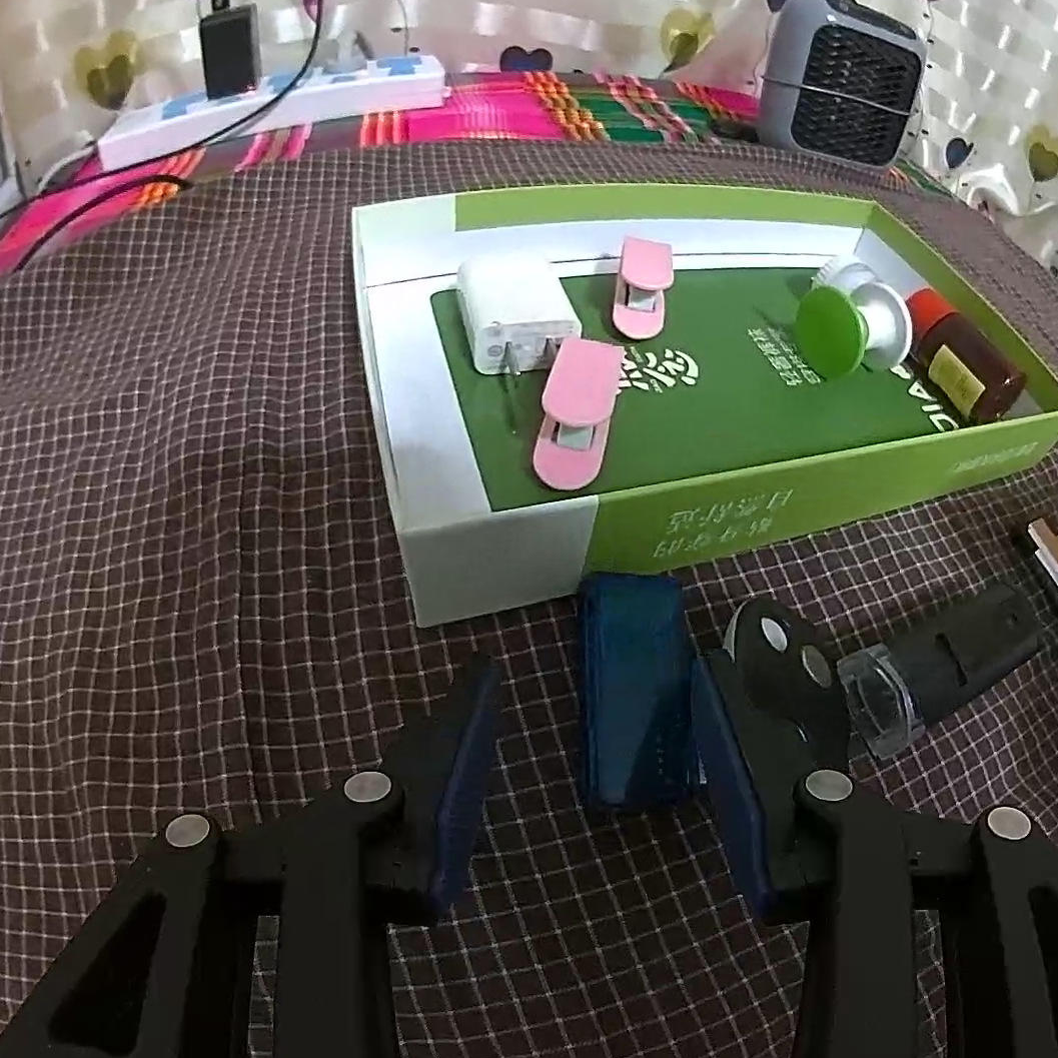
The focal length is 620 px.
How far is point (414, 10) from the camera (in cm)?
35.3
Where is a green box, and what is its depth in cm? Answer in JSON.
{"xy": [734, 449], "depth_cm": 18.1}
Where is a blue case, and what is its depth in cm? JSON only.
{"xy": [640, 762], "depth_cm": 11.3}
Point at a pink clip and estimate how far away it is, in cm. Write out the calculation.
Location: (584, 377)
Opposite edges: (543, 408), (608, 421)
Apparent size = √((608 - 543)² + (421 - 408)²) = 66 px
Actual size ≈ 1.6 cm
Distance = focal length · actual size / apparent size = 620 · 1.6 / 66 = 15.0 cm
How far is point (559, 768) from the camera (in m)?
0.122
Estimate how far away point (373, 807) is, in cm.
7.2
